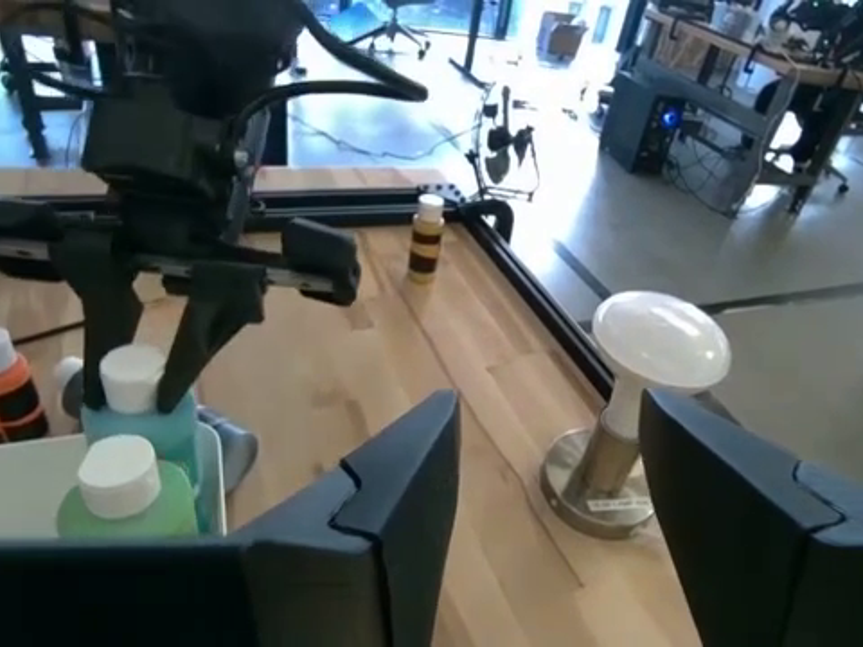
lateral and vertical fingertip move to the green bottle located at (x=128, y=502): 16.2 centimetres to the left and 9.5 centimetres down
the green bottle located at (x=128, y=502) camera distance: 23.2 centimetres
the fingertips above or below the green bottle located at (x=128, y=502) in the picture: above
